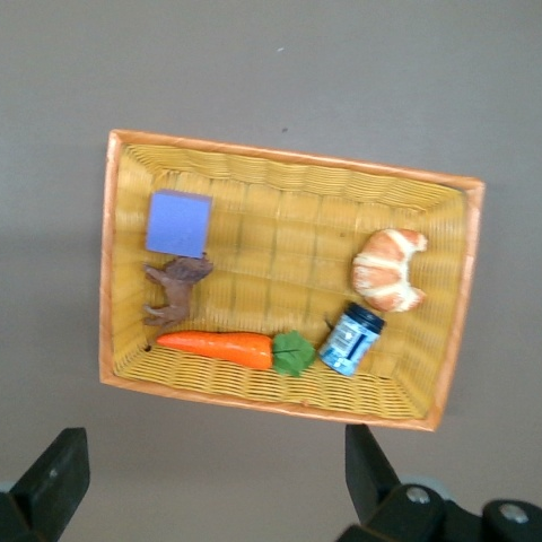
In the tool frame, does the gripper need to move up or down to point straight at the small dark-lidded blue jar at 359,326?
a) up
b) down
b
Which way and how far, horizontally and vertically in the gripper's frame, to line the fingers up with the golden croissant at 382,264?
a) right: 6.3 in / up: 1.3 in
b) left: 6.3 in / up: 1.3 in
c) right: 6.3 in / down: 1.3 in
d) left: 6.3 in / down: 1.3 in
a
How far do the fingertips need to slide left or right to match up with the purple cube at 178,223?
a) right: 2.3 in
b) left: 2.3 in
b
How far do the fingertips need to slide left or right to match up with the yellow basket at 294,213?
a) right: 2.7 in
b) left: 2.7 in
a
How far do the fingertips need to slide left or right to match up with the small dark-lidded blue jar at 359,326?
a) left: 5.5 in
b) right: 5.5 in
b
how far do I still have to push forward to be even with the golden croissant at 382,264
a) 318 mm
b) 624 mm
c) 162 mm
a
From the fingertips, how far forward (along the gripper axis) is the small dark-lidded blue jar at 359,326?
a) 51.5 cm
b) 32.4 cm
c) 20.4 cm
b
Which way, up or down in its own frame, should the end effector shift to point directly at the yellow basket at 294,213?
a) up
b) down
a
